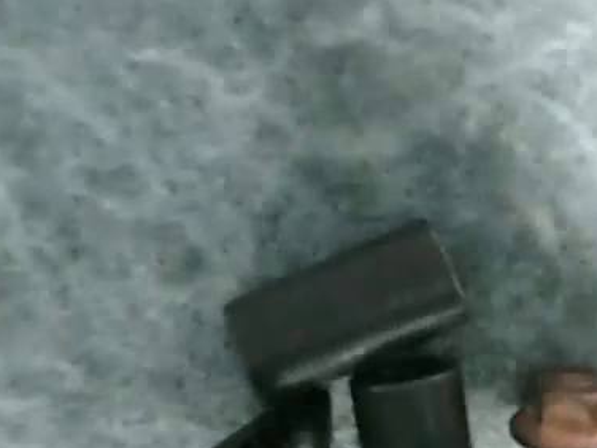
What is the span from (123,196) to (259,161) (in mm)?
22

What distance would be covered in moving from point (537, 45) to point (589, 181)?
0.02 m

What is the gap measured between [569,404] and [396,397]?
2.7 cm

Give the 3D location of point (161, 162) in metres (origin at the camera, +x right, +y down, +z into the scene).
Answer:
(-0.021, -0.009, 0.117)

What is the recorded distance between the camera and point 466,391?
115 mm

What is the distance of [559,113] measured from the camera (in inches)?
4.44

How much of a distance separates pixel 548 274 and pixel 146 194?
2.59 inches

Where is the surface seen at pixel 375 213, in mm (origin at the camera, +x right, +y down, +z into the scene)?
(12, -2, 115)

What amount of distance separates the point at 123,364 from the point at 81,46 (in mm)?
50

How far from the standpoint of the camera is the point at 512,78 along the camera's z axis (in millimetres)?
113

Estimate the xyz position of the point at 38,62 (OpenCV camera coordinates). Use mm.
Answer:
(-39, -24, 118)

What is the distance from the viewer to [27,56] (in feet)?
0.39

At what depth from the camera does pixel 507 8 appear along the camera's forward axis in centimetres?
11.3

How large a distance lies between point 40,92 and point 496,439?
0.09m

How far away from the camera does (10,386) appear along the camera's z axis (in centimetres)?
12.0

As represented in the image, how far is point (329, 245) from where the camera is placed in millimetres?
115

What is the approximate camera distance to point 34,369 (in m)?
0.12

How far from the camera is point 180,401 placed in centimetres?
11.8
